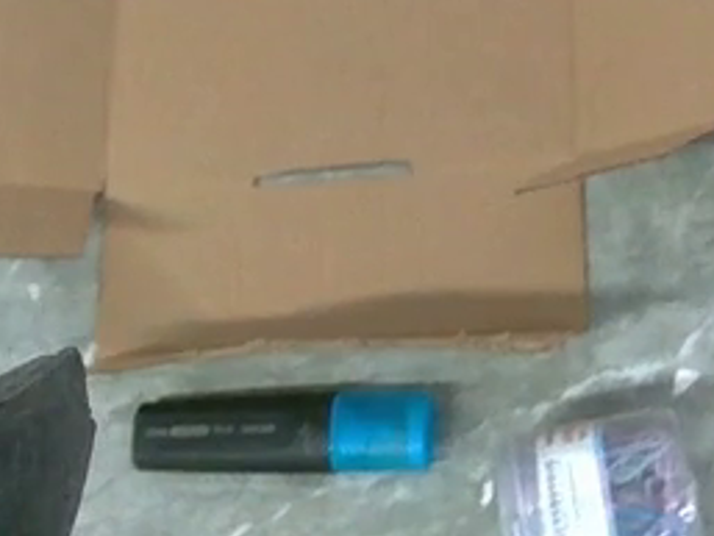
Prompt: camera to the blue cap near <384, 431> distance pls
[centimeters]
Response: 39.6 centimeters

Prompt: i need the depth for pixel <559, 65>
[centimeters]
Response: 43.1 centimeters

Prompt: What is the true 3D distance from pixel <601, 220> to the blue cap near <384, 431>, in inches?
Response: 4.1 inches

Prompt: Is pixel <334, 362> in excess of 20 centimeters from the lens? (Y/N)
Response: Y

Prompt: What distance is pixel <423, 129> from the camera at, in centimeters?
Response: 43.9 centimeters

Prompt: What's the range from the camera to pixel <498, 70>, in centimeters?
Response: 43.7 centimeters

